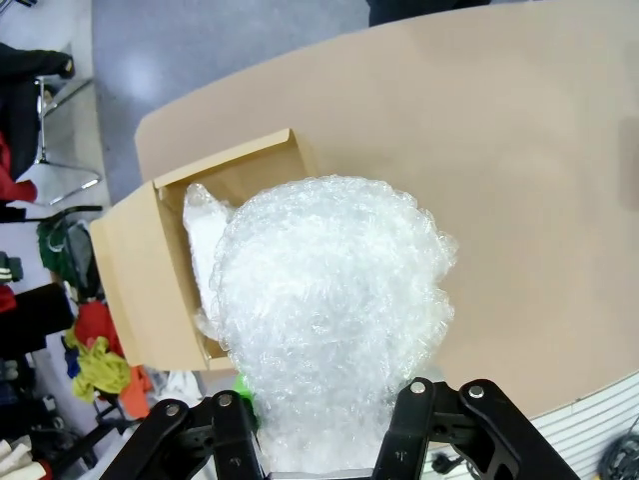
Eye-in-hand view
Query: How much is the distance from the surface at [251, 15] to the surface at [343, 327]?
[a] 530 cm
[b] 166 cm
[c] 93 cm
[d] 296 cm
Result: b
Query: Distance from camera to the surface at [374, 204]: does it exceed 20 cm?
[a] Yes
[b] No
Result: b
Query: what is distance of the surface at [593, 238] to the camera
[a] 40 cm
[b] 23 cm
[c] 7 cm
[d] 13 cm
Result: a
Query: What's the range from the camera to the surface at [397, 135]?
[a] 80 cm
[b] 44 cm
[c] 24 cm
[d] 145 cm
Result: b
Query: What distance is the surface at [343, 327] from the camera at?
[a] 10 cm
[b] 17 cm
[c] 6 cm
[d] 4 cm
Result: a
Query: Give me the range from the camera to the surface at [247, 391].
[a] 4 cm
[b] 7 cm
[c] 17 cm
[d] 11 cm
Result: d
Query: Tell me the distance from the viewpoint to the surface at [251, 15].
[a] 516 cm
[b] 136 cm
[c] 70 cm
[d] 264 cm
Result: b
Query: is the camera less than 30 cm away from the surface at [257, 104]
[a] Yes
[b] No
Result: b
